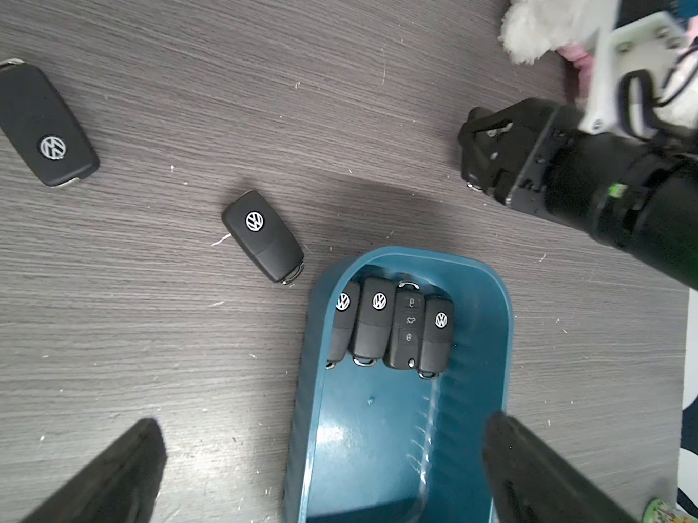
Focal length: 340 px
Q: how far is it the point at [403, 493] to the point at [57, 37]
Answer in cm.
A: approx 41.9 centimetres
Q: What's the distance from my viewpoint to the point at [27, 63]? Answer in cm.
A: It's about 18.5 centimetres away.
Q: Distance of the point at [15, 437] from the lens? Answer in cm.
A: 19.2 centimetres, roughly.
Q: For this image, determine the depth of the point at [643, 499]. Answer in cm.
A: Around 52.4 centimetres.
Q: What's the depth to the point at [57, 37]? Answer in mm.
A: Maybe 191 millimetres.
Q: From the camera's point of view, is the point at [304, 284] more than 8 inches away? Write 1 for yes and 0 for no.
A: 1
